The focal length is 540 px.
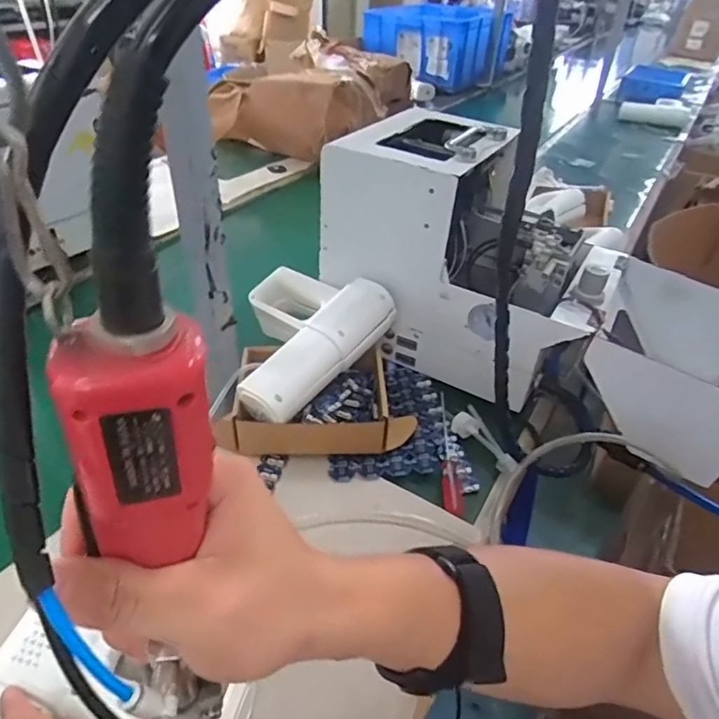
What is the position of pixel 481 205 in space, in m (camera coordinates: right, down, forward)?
(0.152, -0.191, 0.674)

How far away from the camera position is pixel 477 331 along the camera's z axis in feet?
2.120

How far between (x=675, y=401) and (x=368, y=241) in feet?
1.238

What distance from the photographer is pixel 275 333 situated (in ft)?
2.282

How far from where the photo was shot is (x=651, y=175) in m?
1.601

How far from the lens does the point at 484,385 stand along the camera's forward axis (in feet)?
2.241

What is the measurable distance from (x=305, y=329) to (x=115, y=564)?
44.1 cm

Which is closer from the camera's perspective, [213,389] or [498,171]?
[213,389]

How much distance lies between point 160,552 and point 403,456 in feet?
1.425

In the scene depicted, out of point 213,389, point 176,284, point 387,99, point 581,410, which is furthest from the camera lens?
point 387,99

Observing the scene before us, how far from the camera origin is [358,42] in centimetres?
202.4

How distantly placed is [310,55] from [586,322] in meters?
1.176

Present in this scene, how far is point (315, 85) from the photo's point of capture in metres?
1.229

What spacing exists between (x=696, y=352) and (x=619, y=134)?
1.607 metres

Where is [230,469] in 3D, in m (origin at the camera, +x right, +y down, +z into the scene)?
(-0.052, 0.044, 0.217)

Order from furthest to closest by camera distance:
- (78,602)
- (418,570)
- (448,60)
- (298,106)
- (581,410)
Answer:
(448,60), (298,106), (581,410), (418,570), (78,602)

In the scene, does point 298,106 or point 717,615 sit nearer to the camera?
point 717,615

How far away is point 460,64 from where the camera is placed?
214.4 centimetres

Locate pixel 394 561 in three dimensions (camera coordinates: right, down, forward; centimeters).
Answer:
(1.8, 10.2, 27.5)

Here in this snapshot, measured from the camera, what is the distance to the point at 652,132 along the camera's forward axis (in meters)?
2.028

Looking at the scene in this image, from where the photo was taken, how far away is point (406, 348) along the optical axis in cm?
71.1

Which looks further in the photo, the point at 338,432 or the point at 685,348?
the point at 685,348

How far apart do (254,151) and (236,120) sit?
11.5cm
